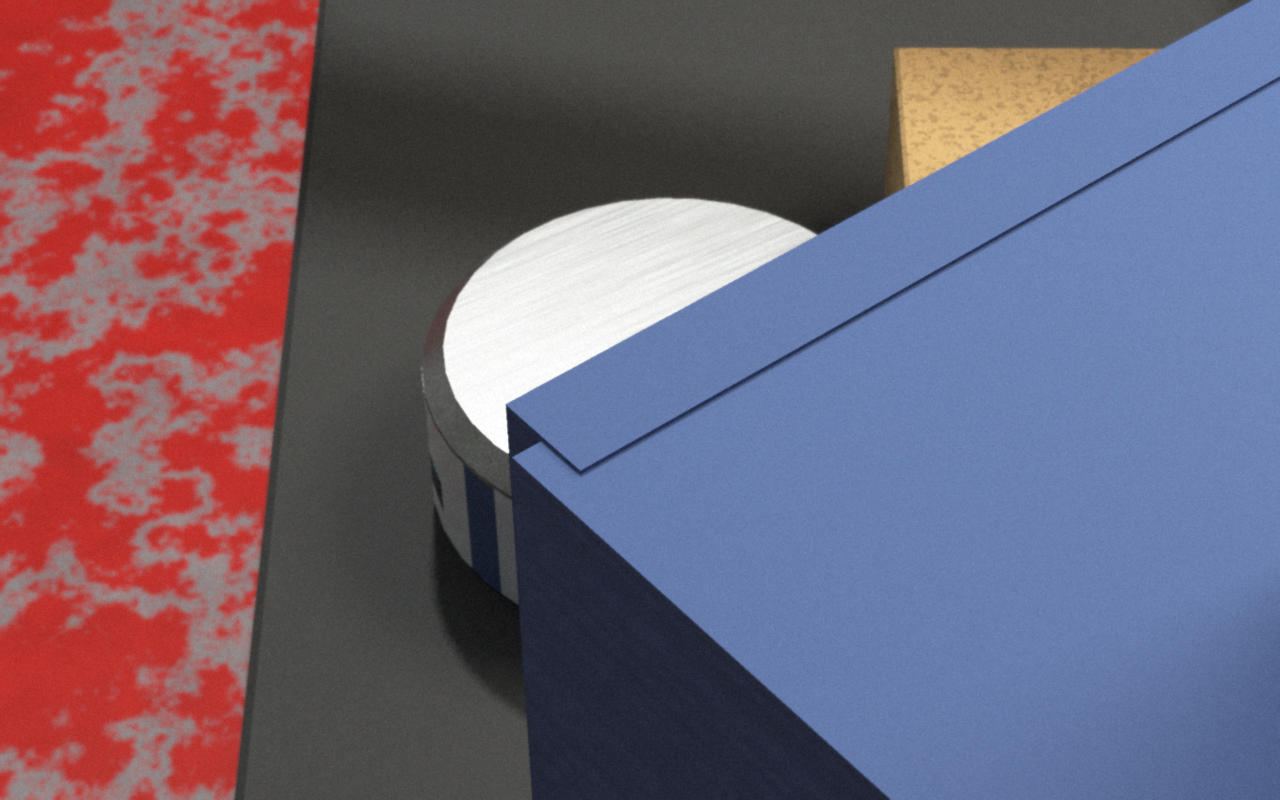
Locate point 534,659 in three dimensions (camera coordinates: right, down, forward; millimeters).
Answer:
(-10, 26, 253)

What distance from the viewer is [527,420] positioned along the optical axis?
0.238 metres

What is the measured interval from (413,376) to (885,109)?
0.126m

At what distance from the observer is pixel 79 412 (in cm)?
178.4

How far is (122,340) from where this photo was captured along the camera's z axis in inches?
72.42

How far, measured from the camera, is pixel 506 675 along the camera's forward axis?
0.429 meters

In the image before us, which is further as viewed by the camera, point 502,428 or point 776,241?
point 776,241

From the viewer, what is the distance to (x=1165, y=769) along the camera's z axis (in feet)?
0.681

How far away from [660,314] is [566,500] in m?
0.211

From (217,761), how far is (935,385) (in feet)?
4.467

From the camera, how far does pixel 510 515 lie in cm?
41.8

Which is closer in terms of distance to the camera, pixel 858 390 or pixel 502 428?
pixel 858 390

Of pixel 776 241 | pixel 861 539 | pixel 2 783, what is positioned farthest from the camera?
pixel 2 783

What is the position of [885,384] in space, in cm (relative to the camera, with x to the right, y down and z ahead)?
(2.3, -0.1, 24.2)

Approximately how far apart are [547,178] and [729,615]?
0.315 metres

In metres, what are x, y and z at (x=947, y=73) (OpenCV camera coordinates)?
(0.058, -0.061, 0.480)

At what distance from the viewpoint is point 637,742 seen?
0.792 ft

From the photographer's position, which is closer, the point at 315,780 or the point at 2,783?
the point at 315,780

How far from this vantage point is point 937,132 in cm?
46.7

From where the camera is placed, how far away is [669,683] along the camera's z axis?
0.230 meters

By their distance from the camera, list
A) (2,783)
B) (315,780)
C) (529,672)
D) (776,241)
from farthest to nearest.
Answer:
(2,783), (776,241), (315,780), (529,672)

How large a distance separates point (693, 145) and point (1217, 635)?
1.076ft

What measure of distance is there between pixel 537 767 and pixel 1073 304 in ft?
0.239
